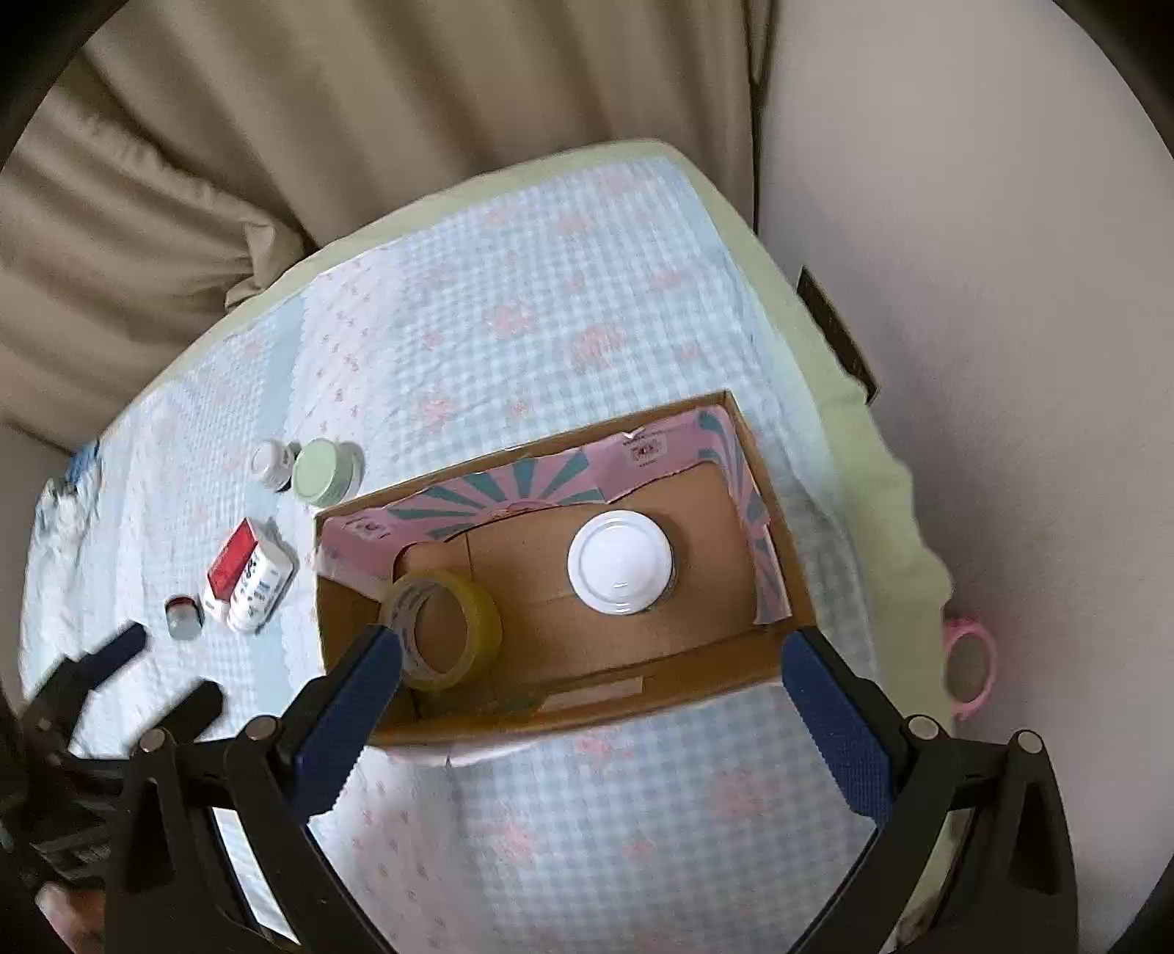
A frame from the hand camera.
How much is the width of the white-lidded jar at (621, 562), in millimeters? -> 70
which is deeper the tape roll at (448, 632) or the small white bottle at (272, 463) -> small white bottle
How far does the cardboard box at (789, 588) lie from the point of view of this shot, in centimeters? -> 22.6
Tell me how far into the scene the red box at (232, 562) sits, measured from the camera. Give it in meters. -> 0.391
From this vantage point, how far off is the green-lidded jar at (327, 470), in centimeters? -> 39.0
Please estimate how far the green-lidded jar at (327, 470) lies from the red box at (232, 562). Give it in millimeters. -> 178
